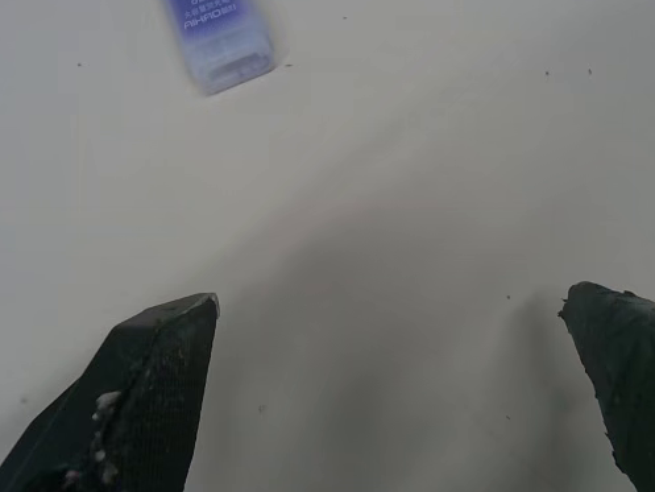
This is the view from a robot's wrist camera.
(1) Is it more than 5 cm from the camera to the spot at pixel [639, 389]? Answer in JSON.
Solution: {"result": true}
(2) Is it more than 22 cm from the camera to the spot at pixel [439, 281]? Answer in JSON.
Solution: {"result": false}
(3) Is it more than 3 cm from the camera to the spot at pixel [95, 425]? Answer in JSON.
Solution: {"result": true}
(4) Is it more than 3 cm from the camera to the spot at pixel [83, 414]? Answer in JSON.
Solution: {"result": true}
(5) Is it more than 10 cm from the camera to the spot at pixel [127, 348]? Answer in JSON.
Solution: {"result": false}
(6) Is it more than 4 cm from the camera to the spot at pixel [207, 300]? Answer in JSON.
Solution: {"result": true}
